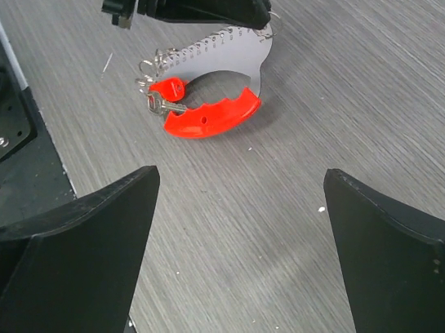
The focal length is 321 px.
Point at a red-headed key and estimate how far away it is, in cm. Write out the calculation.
Pixel: (169, 88)
Edges: (160, 81), (184, 96)
Size in the image = √((184 - 160)² + (96 - 81)²) = 28 px
Actual size ≈ 2.7 cm
Depth = focal length × actual size / size in the image = 321 × 2.7 / 28 = 31.0 cm
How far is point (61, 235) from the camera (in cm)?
7.3
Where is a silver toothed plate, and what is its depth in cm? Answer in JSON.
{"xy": [219, 60], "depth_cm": 30.9}
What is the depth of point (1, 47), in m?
0.414
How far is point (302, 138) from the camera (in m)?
0.277
